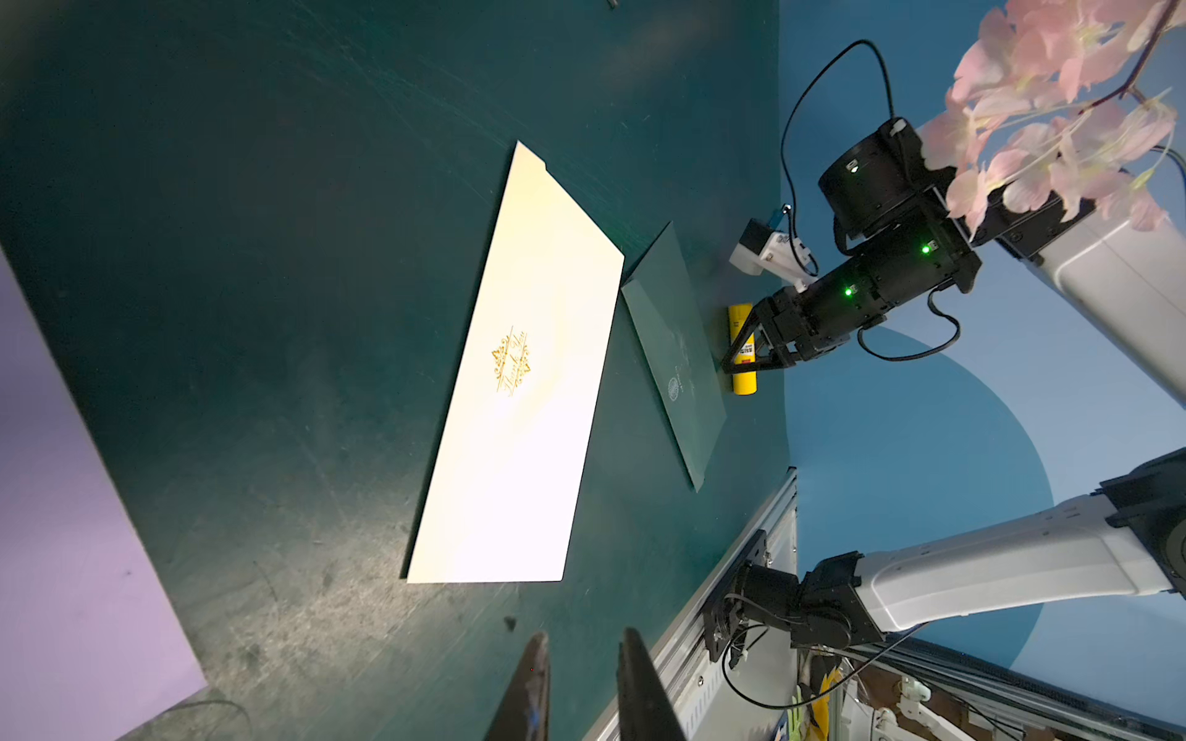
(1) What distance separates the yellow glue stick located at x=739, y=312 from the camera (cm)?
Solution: 46.6
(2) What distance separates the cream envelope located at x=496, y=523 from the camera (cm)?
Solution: 22.4
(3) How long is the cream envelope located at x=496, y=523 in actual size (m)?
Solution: 0.214
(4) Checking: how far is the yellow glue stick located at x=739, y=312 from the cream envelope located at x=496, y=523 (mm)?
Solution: 360
